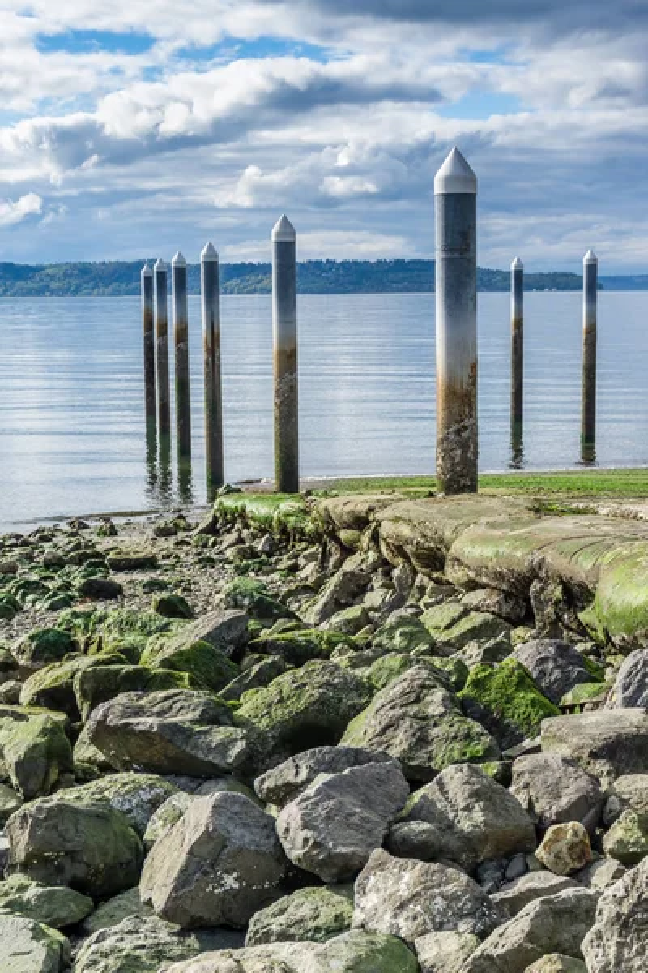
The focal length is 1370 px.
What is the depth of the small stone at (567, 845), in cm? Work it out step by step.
Edge pixels: (534, 853), (592, 853)
True size ≈ 23.2 cm
Apparent size = 592 − 534 = 58 px
Distance = focal length × true size ÷ apparent size = 1370 × 23.2 ÷ 58 = 548.0 cm
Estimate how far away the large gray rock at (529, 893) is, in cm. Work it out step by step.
Edge pixels: (499, 912), (571, 877)
True size ≈ 30.2 cm
Apparent size = √((571 − 499)² + (912 − 877)²) = 80 px
Distance = focal length × true size ÷ apparent size = 1370 × 30.2 ÷ 80 = 517.2 cm
